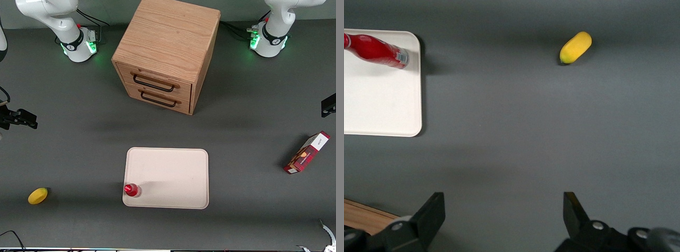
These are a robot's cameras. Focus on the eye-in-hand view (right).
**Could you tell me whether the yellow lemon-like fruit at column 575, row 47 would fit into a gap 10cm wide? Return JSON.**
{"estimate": true}

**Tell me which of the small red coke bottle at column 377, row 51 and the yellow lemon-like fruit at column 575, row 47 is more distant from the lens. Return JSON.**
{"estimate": "yellow lemon-like fruit"}

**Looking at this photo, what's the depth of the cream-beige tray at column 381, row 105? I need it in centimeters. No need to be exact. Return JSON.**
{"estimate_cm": 53}

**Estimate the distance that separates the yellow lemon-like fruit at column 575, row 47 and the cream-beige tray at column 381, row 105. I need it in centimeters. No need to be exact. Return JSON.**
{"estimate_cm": 51}

